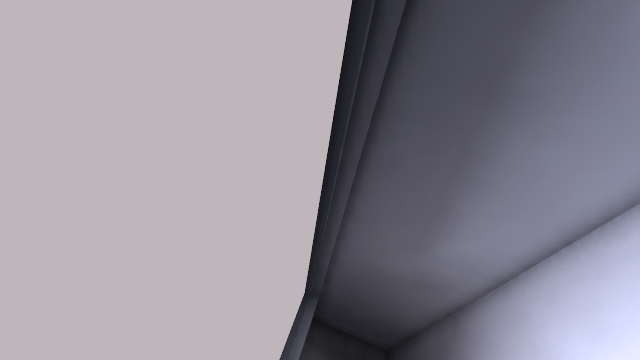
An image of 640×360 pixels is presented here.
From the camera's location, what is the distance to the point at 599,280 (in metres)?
0.318

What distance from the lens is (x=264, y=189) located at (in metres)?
0.167

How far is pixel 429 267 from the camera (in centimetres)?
53.8

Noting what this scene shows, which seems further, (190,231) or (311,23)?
(311,23)

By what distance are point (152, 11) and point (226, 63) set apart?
3.2cm

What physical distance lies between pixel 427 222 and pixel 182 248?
1.452 ft

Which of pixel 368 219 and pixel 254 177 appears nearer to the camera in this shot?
pixel 254 177

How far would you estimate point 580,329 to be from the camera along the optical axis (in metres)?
0.322

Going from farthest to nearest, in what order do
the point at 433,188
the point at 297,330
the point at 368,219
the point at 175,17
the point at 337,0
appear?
1. the point at 297,330
2. the point at 368,219
3. the point at 433,188
4. the point at 337,0
5. the point at 175,17

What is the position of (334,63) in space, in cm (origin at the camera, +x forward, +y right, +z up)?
(24.7, 1.5, 12.4)

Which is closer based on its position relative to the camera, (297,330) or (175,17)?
(175,17)

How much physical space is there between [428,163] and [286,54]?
0.992ft

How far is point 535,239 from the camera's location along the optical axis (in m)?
0.393

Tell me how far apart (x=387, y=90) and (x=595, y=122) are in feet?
0.768

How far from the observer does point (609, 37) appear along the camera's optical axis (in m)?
0.219

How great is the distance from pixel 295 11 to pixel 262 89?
0.166ft

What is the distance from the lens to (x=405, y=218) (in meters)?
0.461

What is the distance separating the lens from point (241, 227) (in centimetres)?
14.9

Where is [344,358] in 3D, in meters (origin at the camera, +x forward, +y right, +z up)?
(0.985, 0.104, -0.756)

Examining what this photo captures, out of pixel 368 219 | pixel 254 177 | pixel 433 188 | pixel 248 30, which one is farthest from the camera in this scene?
pixel 368 219

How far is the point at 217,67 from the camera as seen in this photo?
0.283ft

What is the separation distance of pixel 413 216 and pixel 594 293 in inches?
9.86

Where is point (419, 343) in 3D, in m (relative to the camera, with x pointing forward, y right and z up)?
(0.771, 0.330, -0.543)
